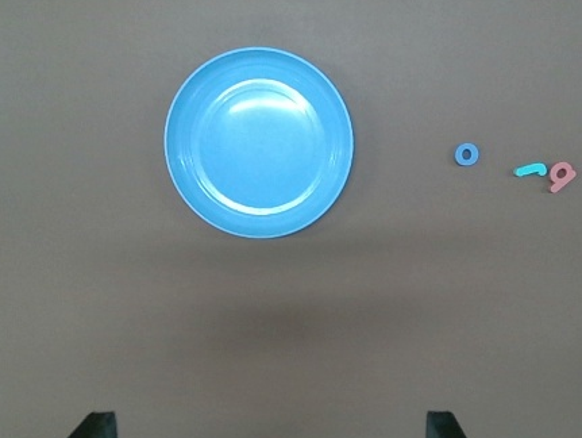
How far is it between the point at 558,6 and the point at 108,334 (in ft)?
2.009

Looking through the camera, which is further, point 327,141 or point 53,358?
point 53,358

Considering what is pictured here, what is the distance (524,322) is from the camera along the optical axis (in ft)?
1.958

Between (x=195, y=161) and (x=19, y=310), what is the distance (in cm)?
27.4

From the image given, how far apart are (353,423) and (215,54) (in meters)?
0.452

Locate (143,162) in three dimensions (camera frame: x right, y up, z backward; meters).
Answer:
(-0.161, 0.061, -0.579)

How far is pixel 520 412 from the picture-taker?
0.616 metres

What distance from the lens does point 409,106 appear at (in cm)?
56.0

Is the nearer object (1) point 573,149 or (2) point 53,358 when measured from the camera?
(1) point 573,149

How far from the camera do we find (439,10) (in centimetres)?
54.1

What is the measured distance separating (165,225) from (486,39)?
40.0 cm

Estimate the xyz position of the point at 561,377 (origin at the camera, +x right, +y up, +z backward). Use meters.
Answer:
(0.322, -0.189, -0.607)

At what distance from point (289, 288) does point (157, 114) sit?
0.241m

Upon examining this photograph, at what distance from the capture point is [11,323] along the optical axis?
2.023 feet

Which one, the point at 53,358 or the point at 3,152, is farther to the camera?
the point at 53,358

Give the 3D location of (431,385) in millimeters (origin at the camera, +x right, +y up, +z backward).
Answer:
(167, -198, -612)

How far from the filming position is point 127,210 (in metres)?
0.589

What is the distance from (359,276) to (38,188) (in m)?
0.372

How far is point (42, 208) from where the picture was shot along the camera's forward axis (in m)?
0.592

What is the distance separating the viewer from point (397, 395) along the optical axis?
615 millimetres

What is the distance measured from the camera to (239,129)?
0.565m
